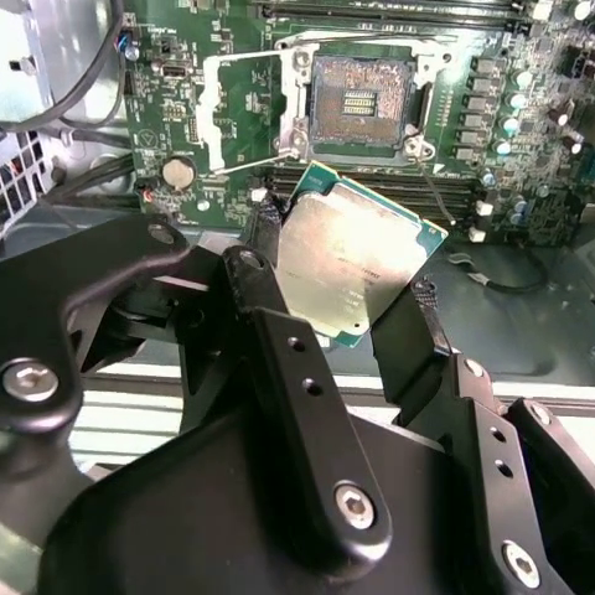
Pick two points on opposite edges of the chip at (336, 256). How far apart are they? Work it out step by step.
True size ≈ 4.2 cm
Opposite edges: (281, 226), (400, 292)
Size in pixels = √((400 − 281)² + (292 − 226)²) = 136 px
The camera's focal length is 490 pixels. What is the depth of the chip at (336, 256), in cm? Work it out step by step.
Depth = focal length × true size / size in pixels = 490 × 4.2 / 136 = 15.1 cm
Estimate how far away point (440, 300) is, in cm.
30.1
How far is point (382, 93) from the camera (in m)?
0.289
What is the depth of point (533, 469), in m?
0.105
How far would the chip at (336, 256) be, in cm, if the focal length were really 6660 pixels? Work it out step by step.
Depth = focal length × true size / size in pixels = 6660 × 4.2 / 136 = 205.7 cm
